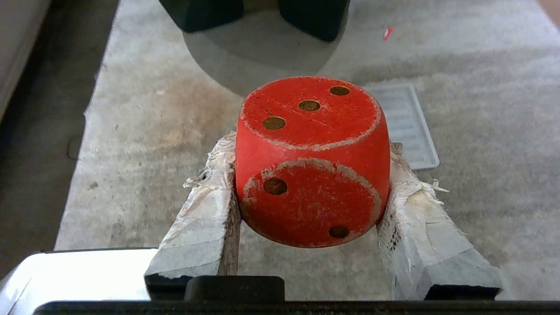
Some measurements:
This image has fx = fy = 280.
The point at [171, 211] sits 74.9 centimetres from the camera.
The distance from the camera to the point at [278, 58] comes out to 95.0 centimetres.
The point at [82, 78] appears at a camera distance of 99.3 centimetres.
The point at [484, 113] is at a depth of 79.4 centimetres.
From the viewpoint of this photo, the point at [161, 183] is 78.9 centimetres away.
The distance between the lens and the point at [446, 127] is 78.6 centimetres.
The point at [436, 145] sits 76.5 centimetres from the camera.
